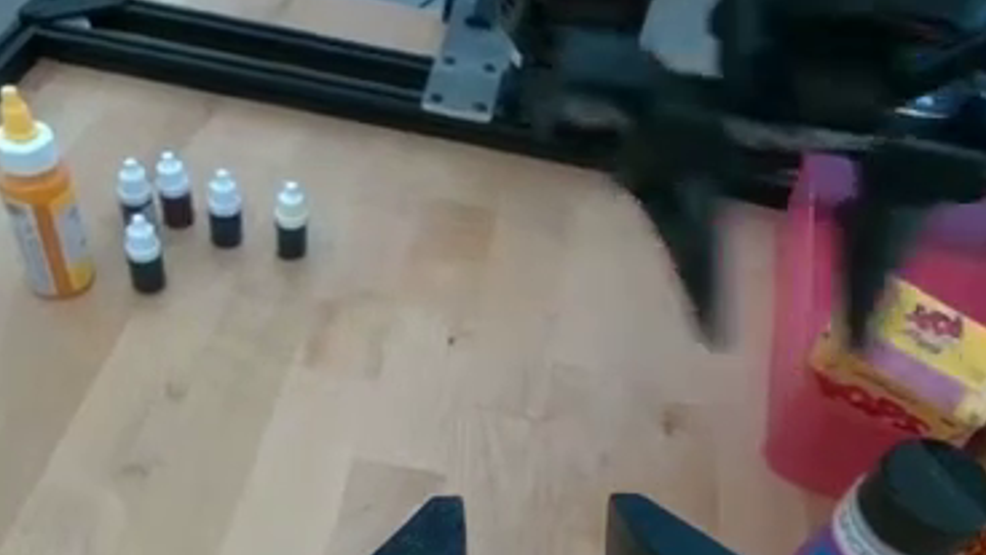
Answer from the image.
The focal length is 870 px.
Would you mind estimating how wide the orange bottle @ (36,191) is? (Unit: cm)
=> Roughly 3.4 cm.
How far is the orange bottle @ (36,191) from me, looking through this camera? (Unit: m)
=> Roughly 0.423 m.
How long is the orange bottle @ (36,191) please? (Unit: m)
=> Roughly 0.115 m.
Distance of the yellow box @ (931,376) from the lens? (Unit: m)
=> Roughly 0.369 m.
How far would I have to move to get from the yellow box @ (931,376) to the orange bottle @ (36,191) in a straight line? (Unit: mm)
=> Roughly 422 mm.
